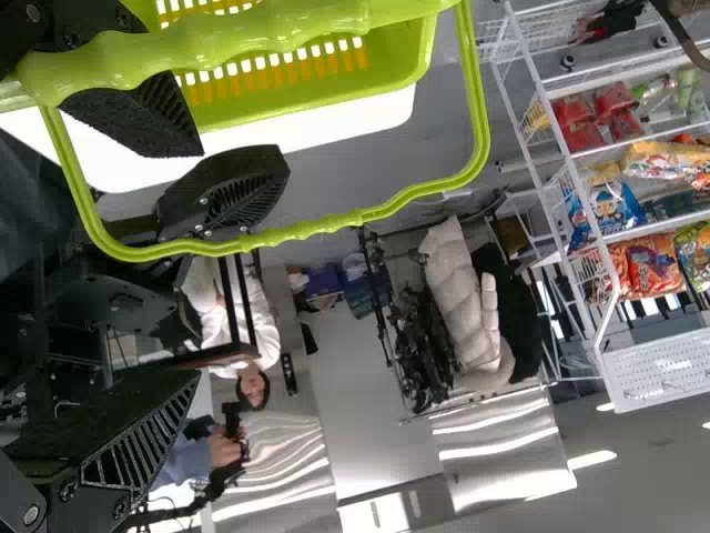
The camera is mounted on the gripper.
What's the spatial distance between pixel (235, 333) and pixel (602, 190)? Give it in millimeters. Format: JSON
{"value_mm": 1441}

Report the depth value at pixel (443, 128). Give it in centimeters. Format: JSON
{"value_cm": 240.3}

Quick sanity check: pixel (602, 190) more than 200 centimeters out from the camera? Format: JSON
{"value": false}

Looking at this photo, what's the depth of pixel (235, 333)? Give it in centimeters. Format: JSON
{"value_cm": 174.9}

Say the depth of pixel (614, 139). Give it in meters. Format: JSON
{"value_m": 1.510}

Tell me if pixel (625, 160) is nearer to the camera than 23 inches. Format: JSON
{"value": false}

